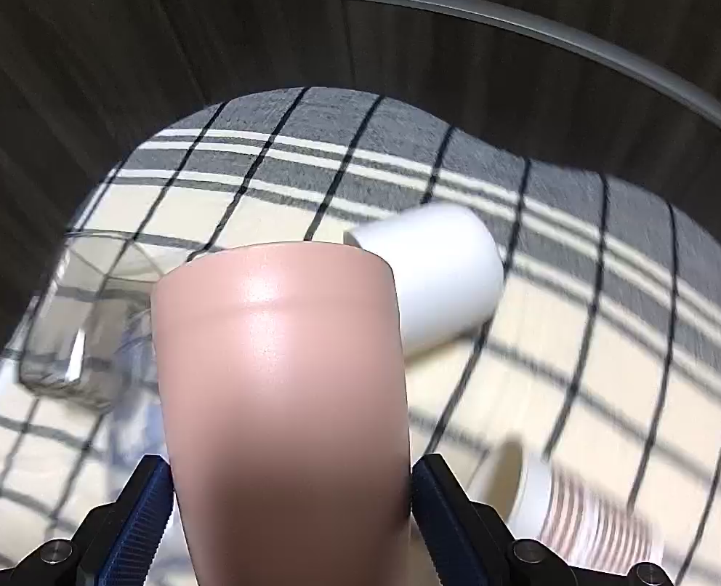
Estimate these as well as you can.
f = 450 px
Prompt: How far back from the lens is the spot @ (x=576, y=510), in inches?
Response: about 5.8 inches

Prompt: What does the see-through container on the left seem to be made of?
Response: It seems to be made of clear plastic or glass.

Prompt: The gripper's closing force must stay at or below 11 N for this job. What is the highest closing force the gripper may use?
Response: The gripper may use at most 11 N.

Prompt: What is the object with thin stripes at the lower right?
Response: A striped paper cup

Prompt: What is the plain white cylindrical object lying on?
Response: It is lying on the checked cloth.

